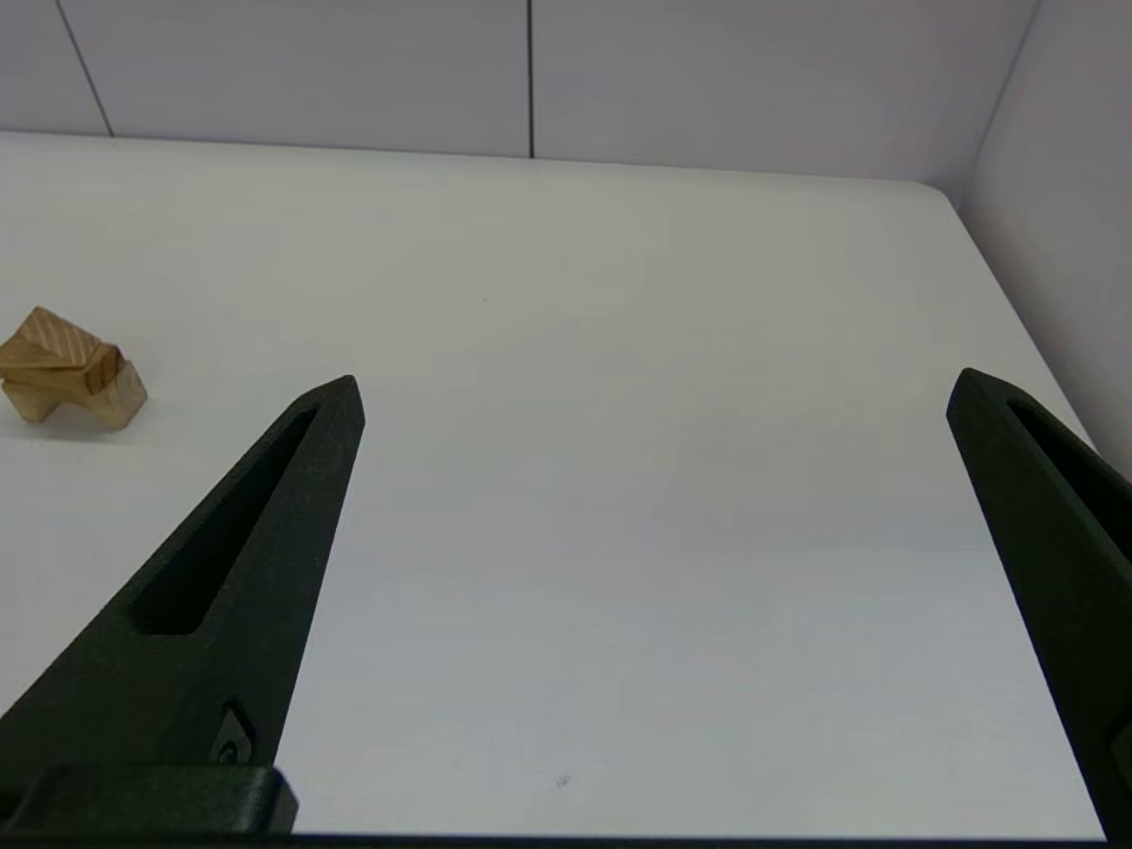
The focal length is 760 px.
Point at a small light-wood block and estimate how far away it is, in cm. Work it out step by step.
Location: (54, 363)
Edge pixels: (16, 332), (116, 427)
Apparent span = √((116 - 16)² + (427 - 332)²) = 138 px
Physical span ≈ 7.4 cm
Distance = focal length × physical span / apparent span = 760 × 7.4 / 138 = 40.8 cm
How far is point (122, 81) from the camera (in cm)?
65.5
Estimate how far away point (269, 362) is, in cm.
48.1
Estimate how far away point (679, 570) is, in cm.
37.1
